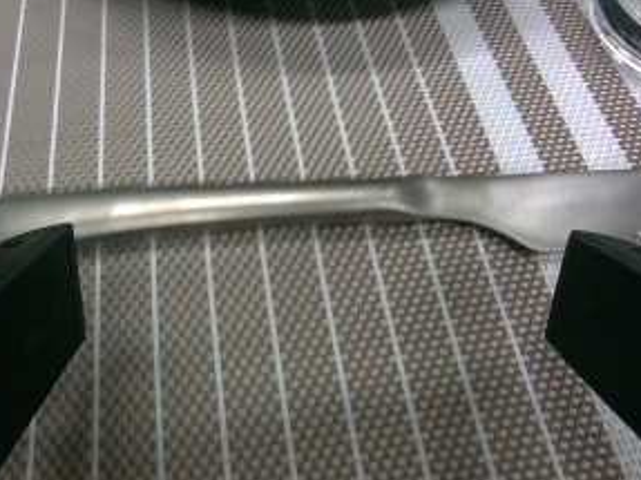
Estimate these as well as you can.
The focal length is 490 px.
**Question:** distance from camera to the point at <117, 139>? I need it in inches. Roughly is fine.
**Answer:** Seen from the camera, the point at <117, 139> lies at a depth of 5 in.

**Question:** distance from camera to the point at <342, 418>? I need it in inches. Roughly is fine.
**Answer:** Seen from the camera, the point at <342, 418> lies at a depth of 4 in.

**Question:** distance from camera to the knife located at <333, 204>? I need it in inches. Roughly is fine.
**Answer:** Seen from the camera, the knife located at <333, 204> lies at a depth of 5 in.

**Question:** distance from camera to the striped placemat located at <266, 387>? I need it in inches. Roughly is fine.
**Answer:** Seen from the camera, the striped placemat located at <266, 387> lies at a depth of 4 in.

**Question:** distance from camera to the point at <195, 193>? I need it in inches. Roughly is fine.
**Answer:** Seen from the camera, the point at <195, 193> lies at a depth of 4 in.

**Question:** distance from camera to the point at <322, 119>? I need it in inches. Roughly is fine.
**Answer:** Seen from the camera, the point at <322, 119> lies at a depth of 5 in.

